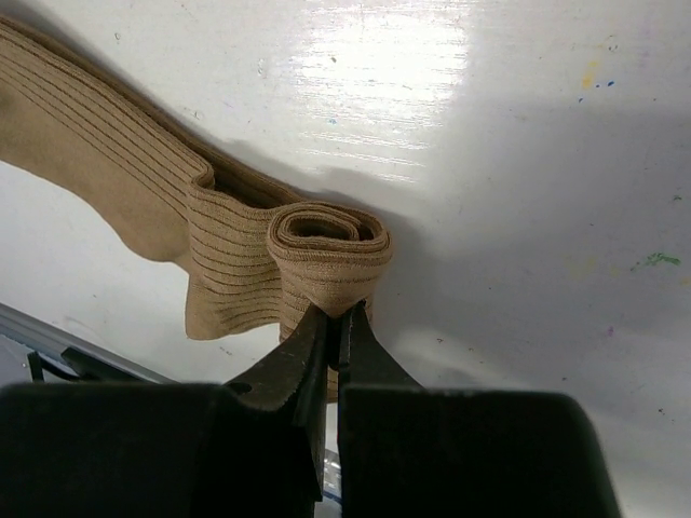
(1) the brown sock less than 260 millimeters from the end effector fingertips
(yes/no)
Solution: Yes
